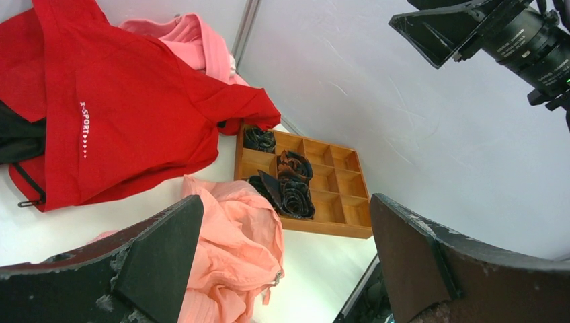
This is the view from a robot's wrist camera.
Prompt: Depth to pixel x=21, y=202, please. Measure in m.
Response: 0.453 metres

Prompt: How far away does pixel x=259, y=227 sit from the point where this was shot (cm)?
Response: 56.6 centimetres

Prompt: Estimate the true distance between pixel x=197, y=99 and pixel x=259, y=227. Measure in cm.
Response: 27.0 centimetres

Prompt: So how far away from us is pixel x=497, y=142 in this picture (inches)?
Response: 24.9 inches

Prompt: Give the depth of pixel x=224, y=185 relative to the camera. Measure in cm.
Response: 60.6 centimetres

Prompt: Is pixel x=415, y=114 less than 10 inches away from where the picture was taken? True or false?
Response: false

